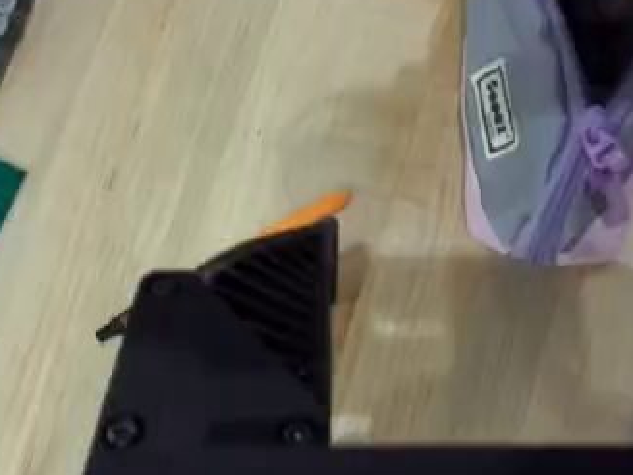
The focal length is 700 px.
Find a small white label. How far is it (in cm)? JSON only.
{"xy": [491, 91], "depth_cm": 30.7}
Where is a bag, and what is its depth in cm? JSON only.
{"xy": [560, 149], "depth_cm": 27.0}
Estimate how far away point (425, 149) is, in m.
0.358
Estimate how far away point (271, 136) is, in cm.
37.0
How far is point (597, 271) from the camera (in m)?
0.336
